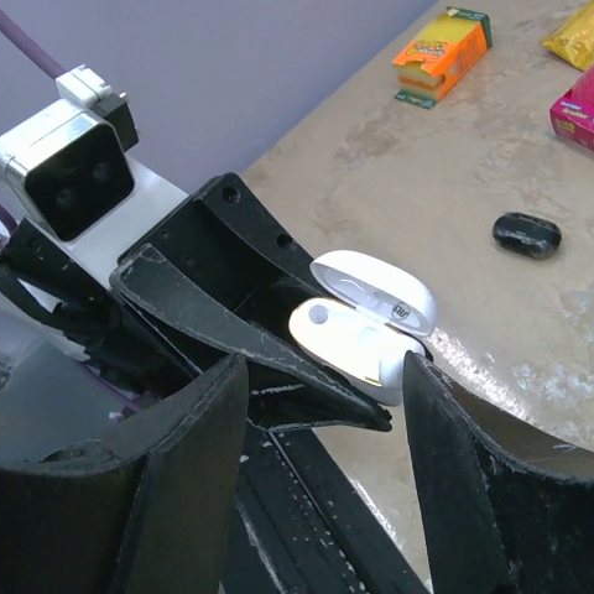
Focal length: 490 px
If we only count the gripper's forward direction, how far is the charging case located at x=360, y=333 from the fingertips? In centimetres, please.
2.3
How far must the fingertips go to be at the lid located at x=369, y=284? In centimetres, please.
3.7
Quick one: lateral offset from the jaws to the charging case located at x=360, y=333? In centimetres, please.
right: 1.3
